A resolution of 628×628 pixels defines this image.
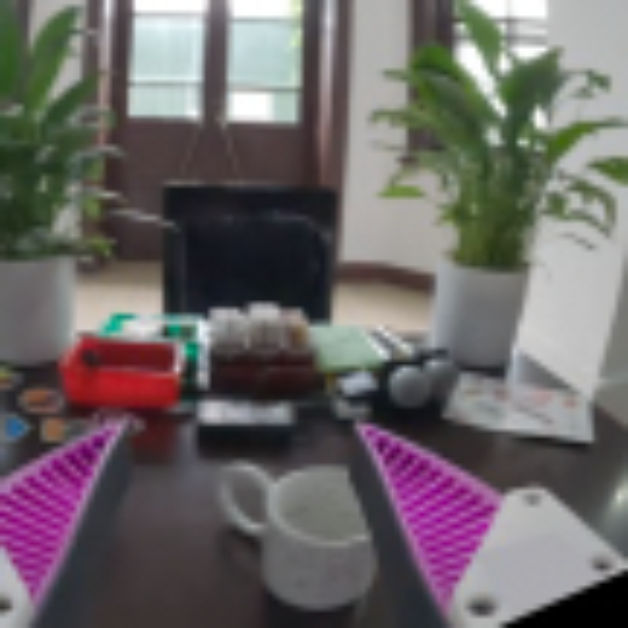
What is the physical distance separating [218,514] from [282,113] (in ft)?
12.942

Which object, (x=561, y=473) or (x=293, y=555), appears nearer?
(x=293, y=555)

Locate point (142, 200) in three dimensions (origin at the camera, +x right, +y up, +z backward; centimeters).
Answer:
(-141.9, 92.9, -399.2)

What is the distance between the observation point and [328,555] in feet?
1.077

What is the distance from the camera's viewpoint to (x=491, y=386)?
0.766m

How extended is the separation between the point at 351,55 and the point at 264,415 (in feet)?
12.035

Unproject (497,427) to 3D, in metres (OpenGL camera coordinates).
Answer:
(0.250, -0.159, -0.649)

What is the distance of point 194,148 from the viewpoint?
3.913 metres

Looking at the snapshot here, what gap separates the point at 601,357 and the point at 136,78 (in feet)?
12.556

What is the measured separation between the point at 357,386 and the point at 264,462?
20.5 cm

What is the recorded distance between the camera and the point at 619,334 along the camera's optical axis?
4.372ft

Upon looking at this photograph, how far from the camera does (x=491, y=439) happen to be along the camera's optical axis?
0.623m

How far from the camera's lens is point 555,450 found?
59.3 cm

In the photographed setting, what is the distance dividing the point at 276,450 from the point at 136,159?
3.826 meters

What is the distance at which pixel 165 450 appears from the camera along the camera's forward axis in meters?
0.551

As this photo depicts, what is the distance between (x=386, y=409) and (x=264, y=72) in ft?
12.416

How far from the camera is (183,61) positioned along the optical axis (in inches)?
144.13

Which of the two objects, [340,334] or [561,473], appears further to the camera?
[340,334]

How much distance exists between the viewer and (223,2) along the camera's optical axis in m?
3.552

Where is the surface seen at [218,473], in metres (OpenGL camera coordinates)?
(-0.097, -0.175, -0.526)

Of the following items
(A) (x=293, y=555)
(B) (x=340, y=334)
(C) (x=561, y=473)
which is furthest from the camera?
(B) (x=340, y=334)

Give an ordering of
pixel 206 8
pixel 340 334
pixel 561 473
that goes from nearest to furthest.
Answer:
pixel 561 473 < pixel 340 334 < pixel 206 8

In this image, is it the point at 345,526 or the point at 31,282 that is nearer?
the point at 345,526
